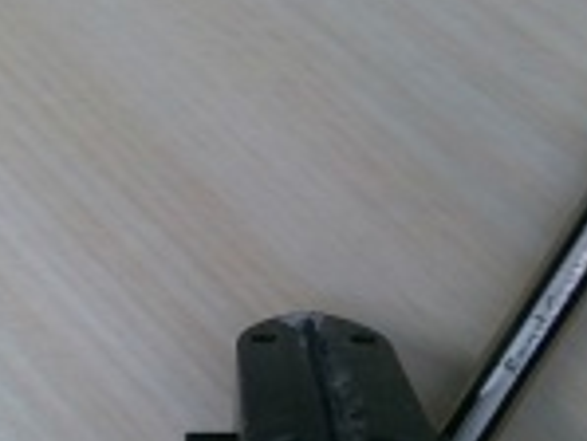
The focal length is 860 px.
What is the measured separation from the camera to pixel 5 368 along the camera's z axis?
0.385 feet

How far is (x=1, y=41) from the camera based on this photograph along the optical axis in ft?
0.421

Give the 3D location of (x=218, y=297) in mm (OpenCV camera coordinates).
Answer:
(-11, 11, 118)

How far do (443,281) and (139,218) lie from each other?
0.043 meters

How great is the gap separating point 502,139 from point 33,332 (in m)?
0.070

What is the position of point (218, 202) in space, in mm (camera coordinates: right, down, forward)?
(-11, -2, 121)

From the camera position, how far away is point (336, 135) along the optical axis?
12.2 centimetres

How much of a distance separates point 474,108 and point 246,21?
3.4 cm

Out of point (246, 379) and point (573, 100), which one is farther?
point (573, 100)

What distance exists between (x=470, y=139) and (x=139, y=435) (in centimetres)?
6.0

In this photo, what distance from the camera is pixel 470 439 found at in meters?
0.109

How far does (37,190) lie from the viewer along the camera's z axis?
123 mm

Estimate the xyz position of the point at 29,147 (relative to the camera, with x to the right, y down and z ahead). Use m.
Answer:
(-0.039, -0.011, 0.124)

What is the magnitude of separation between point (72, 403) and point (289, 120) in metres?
0.050

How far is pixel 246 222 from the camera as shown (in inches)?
4.72

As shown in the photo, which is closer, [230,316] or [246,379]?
[246,379]

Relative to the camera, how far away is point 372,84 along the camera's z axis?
0.404ft

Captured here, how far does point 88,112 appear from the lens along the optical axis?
12.5cm

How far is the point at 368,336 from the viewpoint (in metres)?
0.109
